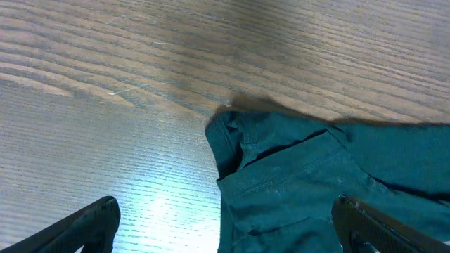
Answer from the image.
[INFO] the dark garment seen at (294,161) fingertip range: 6 inches
